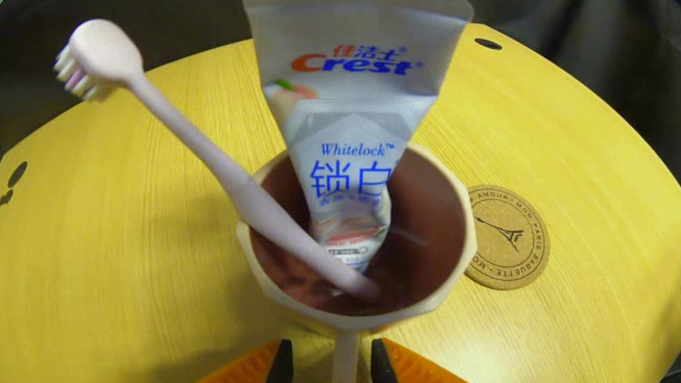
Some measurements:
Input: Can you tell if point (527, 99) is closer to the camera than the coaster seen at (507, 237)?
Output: no
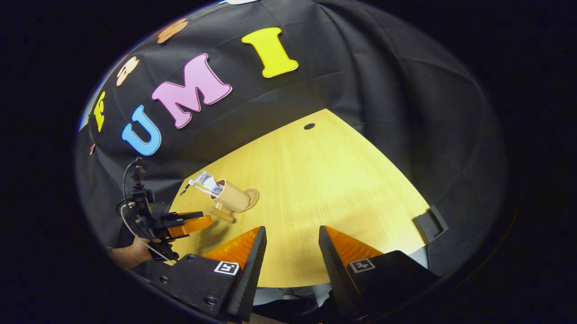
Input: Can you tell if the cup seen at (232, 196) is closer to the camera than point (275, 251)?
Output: no
